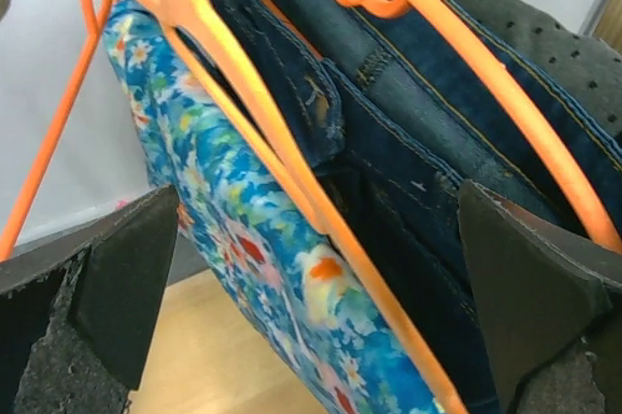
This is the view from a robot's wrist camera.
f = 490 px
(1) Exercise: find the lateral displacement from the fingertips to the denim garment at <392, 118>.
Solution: Right 33mm
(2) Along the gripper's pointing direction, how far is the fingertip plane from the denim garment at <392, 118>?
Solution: 67mm
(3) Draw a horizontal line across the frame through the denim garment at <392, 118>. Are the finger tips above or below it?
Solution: Below
